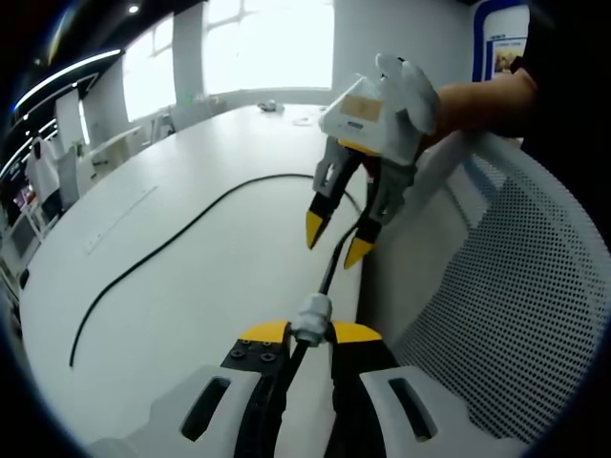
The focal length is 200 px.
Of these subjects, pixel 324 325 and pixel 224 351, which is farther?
pixel 224 351

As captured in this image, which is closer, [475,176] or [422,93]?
[422,93]

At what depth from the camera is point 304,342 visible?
0.099 m

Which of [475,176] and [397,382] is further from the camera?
[475,176]

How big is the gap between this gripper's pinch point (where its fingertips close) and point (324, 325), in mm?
14

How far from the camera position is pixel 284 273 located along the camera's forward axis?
270mm

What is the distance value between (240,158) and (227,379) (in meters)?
0.622

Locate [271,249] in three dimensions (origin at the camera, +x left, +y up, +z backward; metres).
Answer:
(0.056, -0.030, -0.303)

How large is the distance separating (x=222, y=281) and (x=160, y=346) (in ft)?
0.433

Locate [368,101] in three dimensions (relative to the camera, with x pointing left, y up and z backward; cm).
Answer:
(-3.5, 7.6, -9.8)

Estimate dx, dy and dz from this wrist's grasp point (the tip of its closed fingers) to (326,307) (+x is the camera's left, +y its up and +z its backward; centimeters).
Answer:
(-0.7, 1.2, 0.2)

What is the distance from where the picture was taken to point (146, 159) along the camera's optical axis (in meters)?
0.678

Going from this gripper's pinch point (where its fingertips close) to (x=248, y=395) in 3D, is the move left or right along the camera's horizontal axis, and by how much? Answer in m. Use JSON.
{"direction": "left", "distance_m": 0.022}

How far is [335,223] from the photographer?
0.351 m

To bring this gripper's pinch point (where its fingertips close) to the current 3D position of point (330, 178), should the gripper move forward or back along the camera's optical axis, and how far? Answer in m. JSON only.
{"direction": "forward", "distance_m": 0.078}

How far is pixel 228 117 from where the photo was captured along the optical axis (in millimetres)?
1218

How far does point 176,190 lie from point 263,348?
0.513 m

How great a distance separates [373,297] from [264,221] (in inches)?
8.62

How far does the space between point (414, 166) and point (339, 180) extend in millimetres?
74

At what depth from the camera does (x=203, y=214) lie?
36.5cm

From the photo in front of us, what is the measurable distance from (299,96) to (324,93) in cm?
28.0

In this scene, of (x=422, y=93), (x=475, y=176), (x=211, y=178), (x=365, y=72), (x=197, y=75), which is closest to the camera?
(x=422, y=93)

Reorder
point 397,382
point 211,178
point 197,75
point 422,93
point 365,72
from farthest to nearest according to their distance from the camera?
point 197,75
point 365,72
point 211,178
point 422,93
point 397,382

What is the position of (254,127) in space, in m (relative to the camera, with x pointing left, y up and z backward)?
(0.276, 0.527, -0.914)

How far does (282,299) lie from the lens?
9.44 inches

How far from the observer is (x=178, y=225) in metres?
0.338

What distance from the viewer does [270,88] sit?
1.872m
